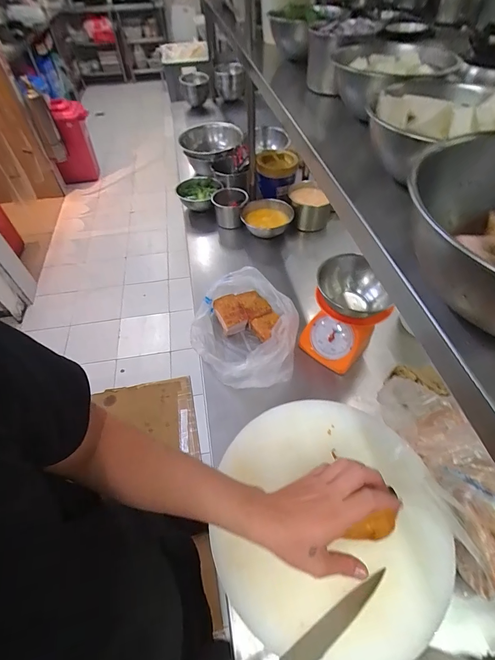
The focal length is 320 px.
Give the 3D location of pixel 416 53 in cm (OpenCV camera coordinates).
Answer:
(24.5, -40.2, 47.0)

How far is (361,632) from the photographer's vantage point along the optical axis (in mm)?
395

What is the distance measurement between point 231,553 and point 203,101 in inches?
84.24

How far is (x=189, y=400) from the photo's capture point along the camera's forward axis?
66.74 inches

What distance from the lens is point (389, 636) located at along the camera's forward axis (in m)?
0.404

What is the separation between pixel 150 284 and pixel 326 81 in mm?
1924

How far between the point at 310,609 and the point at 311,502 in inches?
6.51

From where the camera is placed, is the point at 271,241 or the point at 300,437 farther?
the point at 271,241

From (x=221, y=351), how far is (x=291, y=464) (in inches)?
13.06

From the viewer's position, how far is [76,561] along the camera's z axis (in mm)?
255

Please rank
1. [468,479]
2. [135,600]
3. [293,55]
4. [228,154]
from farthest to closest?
[228,154]
[293,55]
[468,479]
[135,600]

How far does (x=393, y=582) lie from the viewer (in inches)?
17.05

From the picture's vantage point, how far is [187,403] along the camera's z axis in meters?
1.681

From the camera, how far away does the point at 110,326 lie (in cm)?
210.8

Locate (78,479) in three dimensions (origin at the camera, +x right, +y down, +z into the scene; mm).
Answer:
(-195, 172, 374)

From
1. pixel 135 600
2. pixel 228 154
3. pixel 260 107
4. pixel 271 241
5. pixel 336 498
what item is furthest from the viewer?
pixel 260 107

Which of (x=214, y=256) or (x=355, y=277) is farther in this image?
(x=214, y=256)

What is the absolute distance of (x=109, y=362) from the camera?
6.171ft

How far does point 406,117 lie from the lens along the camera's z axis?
0.340 m

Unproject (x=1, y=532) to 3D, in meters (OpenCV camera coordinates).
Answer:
(-0.152, 0.125, 0.199)

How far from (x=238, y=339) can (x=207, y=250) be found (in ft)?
1.459

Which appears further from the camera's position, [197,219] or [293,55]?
[197,219]

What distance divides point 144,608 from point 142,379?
1.619 metres
